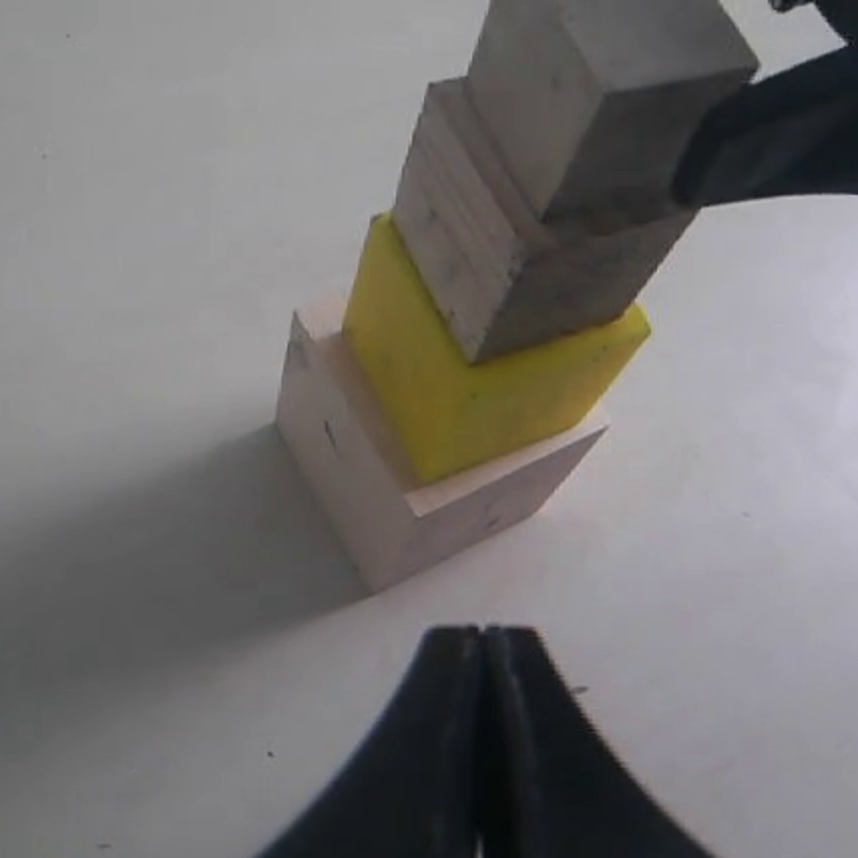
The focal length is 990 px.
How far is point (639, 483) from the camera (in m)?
0.416
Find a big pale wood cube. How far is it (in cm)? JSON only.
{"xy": [517, 282], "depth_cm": 22.3}
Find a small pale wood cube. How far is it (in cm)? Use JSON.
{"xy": [593, 91], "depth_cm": 18.9}
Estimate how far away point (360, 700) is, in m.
0.347
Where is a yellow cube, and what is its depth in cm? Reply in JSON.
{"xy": [459, 412], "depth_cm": 26.3}
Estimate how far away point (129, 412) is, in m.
0.376
